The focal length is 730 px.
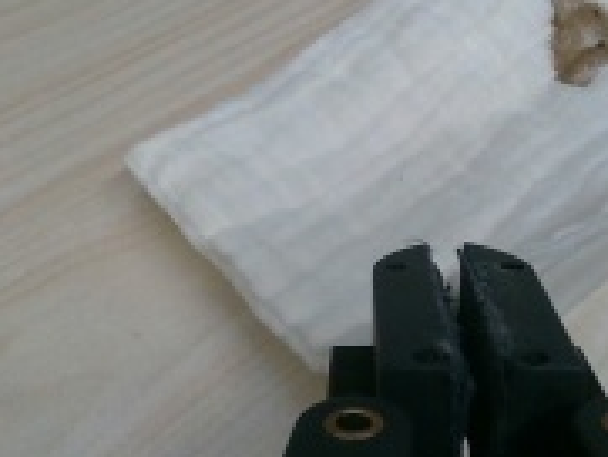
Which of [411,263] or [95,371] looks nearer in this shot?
[411,263]

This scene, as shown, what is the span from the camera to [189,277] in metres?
0.175

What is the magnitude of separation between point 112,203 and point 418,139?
8.0cm

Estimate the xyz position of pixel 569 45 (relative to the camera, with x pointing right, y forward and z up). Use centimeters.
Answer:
(7.7, 20.7, 5.3)

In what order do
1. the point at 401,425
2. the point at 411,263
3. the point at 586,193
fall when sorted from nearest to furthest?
the point at 401,425, the point at 411,263, the point at 586,193

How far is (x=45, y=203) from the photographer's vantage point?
0.189 meters

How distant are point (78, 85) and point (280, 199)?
2.73 inches

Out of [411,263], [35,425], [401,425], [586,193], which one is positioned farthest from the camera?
[586,193]

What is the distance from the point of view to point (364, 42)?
0.682ft

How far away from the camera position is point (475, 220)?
177mm

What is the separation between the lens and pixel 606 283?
0.168 metres

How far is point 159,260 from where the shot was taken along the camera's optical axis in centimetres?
17.8

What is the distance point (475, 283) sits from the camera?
96mm

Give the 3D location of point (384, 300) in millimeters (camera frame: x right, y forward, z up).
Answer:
(11, 94, -9)

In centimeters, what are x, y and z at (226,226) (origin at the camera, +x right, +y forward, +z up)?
(-1.8, 18.0, 0.0)

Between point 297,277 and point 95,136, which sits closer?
point 297,277

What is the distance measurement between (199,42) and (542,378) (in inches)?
6.58

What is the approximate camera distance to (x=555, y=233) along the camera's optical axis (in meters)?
0.174

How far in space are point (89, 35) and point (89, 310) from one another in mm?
90

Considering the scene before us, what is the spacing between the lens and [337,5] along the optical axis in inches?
8.79

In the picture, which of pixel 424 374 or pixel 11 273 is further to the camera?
pixel 11 273

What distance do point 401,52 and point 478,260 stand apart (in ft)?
0.360

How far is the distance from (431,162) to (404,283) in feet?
0.308
